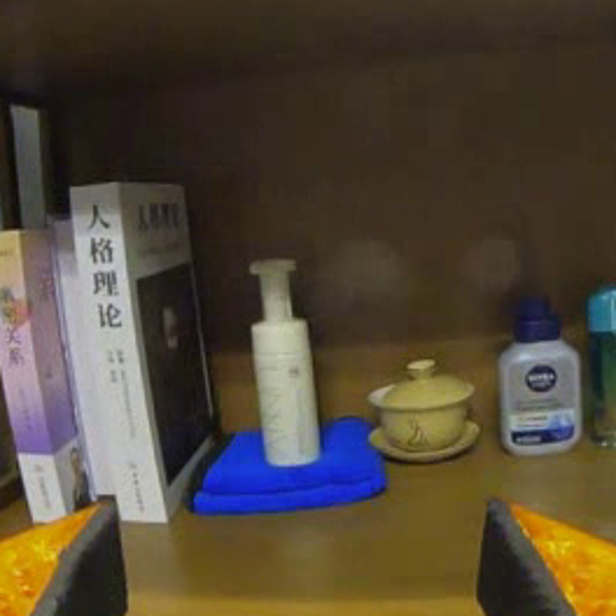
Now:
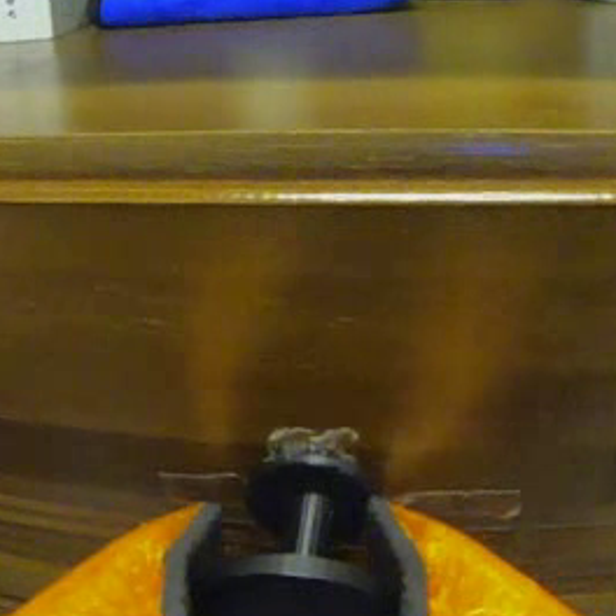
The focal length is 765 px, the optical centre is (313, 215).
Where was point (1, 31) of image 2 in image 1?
[135, 518]
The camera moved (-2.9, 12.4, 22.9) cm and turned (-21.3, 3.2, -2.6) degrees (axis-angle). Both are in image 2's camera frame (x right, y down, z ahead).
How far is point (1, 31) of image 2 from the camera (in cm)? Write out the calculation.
Same point in image 1: (135, 518)
Lens distortion: too large to triangulate
Depth ≈ 27.3 cm
